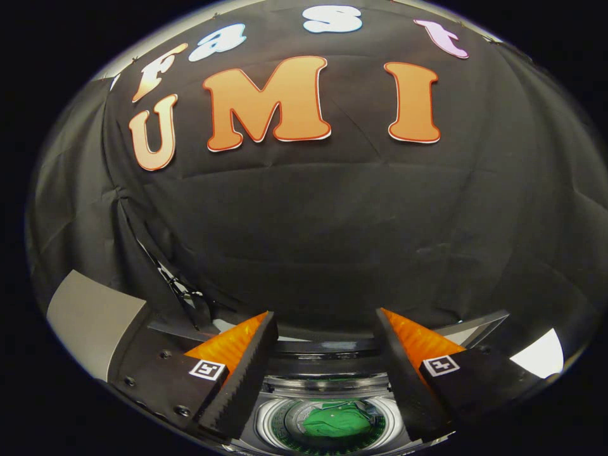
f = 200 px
Of the black cloth wall at (357, 221) and the point at (315, 288), the one with the larger depth is the point at (315, 288).
Of the two, the point at (419, 150) and the point at (415, 212), the farther is the point at (415, 212).
The point at (303, 336) has a depth from the camera of ninety-eight centimetres.
The point at (380, 85) has a depth from the camera of thirty-nine centimetres.
The point at (293, 246) appears at a camera distance of sixty-eight centimetres.
A straight line from the point at (419, 150) to the black cloth wall at (357, 221) would be thirty-one centimetres long.
